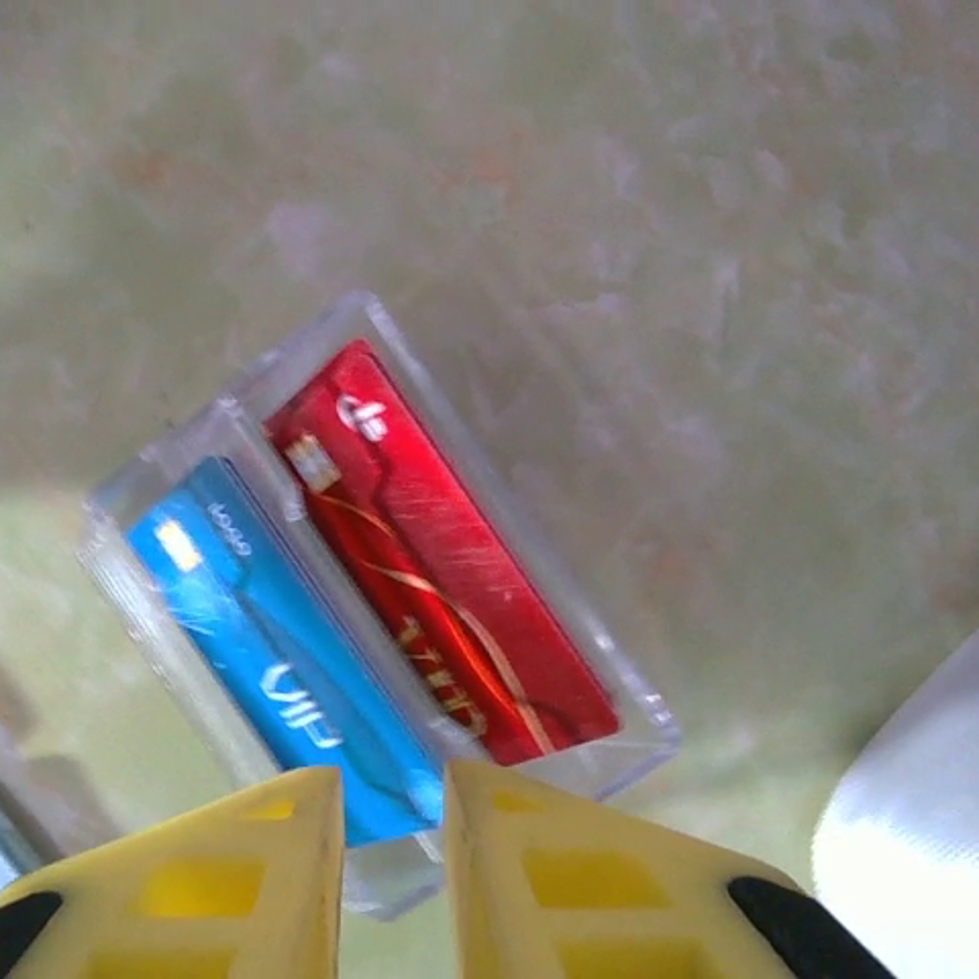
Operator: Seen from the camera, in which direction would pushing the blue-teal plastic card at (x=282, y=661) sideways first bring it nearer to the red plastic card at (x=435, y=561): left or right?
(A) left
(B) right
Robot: B
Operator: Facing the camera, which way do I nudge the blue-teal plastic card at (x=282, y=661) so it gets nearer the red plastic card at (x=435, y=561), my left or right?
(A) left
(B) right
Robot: A
